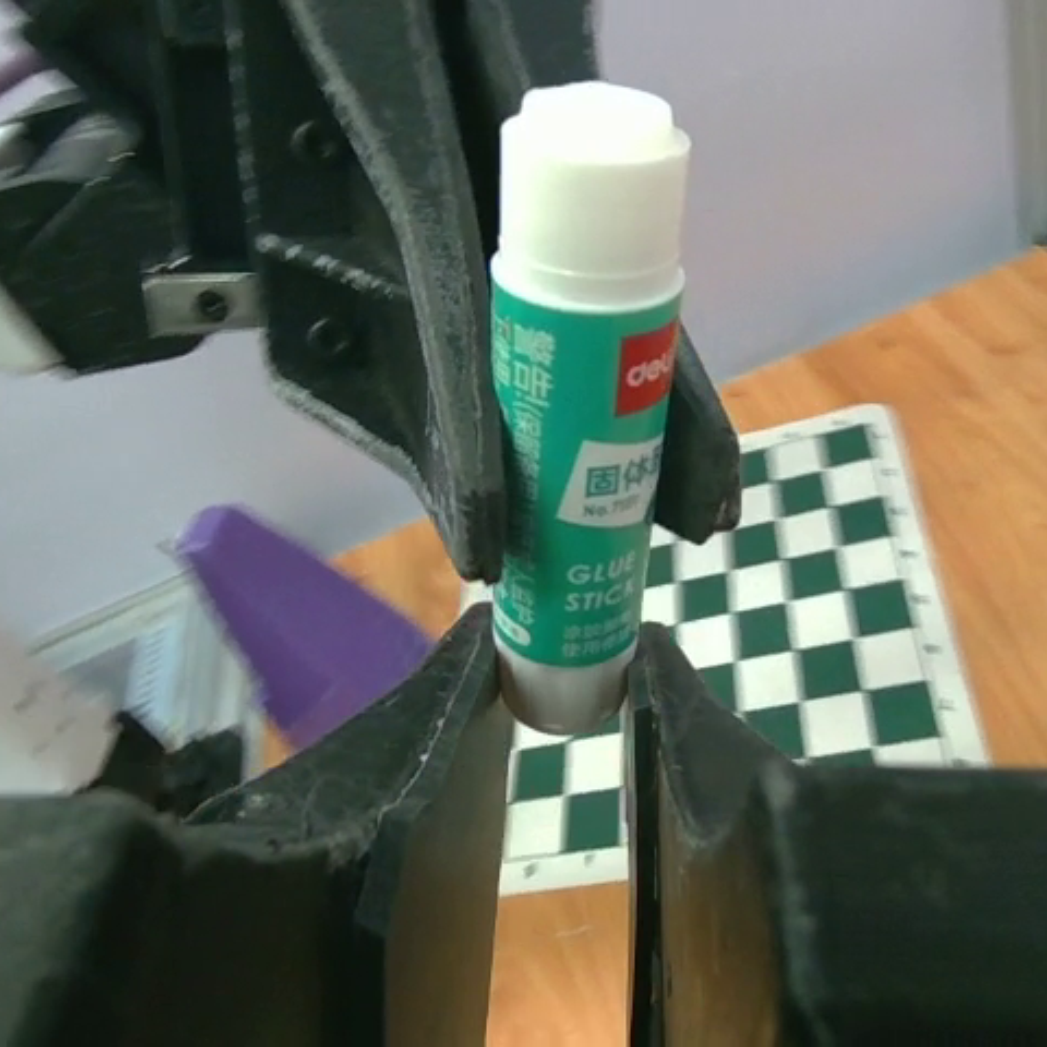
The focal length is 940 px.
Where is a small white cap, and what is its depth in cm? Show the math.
Position in the image: (594, 142)
Opposite edges: (588, 286), (598, 82)
Span in pixels = sqrt((598 - 588)**2 + (286 - 82)**2) = 204 px
Physical span ~ 1.9 cm
Distance = focal length * physical span / span in pixels = 940 * 1.9 / 204 = 8.8 cm
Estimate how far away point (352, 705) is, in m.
0.609
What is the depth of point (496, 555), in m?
0.105
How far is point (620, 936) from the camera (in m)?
0.031
